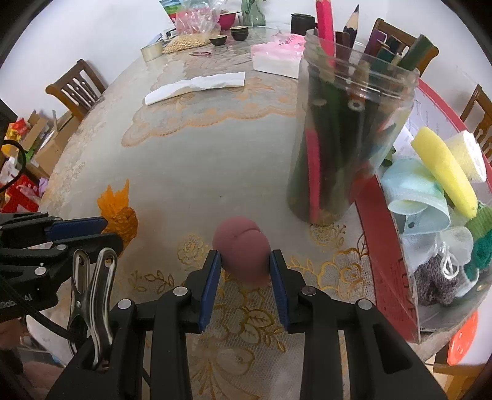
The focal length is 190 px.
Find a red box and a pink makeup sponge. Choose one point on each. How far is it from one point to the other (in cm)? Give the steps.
Red box: pixel (384, 246), depth ≈ 11.0 cm
Pink makeup sponge: pixel (243, 249), depth ≈ 11.6 cm
Gap in the image plane ≈ 10.4 cm
Depth gap = 11.6 - 11.0 = 0.6 cm
Distance = sqrt(gap in the image plane^2 + depth gap^2) = sqrt(10.4^2 + 0.6^2) = 10.4 cm
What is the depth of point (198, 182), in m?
0.19
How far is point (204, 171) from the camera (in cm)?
19.4
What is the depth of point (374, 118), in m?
0.06
